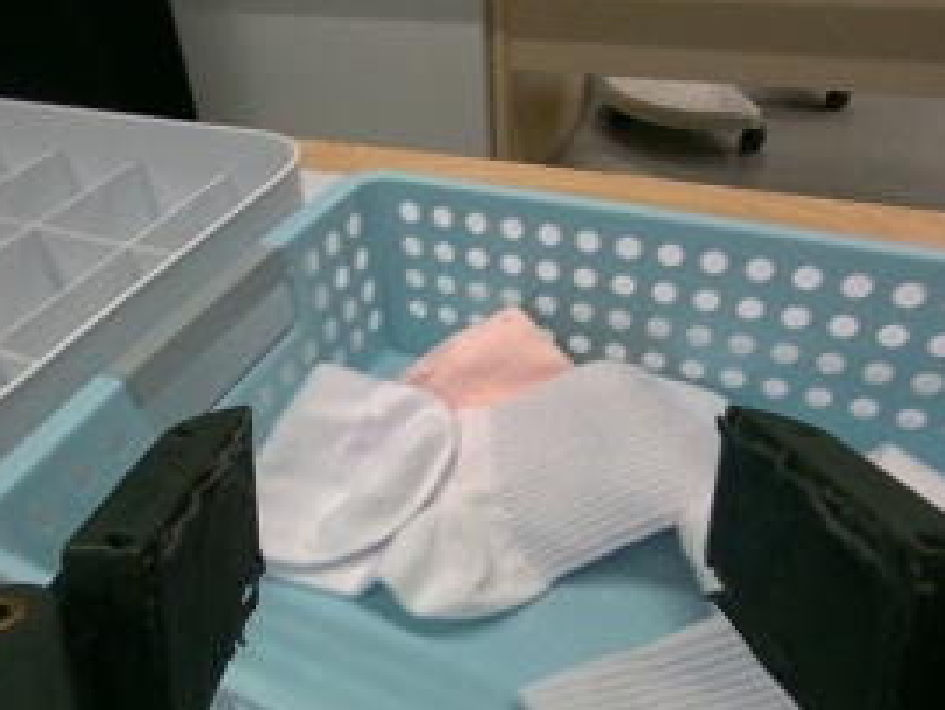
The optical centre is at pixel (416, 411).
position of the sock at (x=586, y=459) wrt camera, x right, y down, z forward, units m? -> (0.057, 0.016, 0.254)
